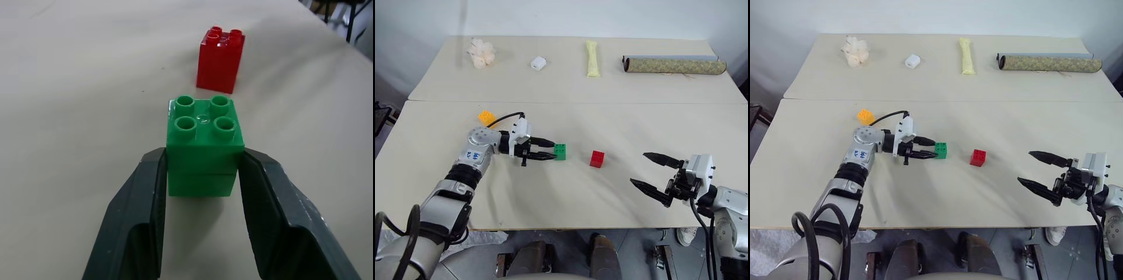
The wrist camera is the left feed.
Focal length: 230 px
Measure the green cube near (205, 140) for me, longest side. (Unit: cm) 4.7
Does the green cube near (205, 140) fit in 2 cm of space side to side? Nope.
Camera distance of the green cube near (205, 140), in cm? 9.3
